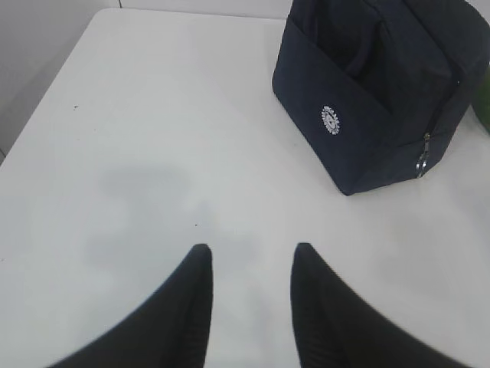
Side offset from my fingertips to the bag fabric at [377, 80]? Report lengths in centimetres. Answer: Best guess: 10.3 cm right.
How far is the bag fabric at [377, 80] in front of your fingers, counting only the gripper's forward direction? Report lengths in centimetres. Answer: Roughly 21.2 cm.
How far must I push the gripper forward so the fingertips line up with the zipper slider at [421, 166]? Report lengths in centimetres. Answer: Approx. 23.6 cm.
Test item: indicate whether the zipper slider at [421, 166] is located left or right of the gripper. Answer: I'm going with right.
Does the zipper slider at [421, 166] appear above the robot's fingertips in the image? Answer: Yes.
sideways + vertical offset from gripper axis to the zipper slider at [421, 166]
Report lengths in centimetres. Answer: Move the gripper 16.3 cm right and 5.2 cm down.
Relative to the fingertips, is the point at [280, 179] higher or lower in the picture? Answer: The point at [280, 179] is higher in the picture.
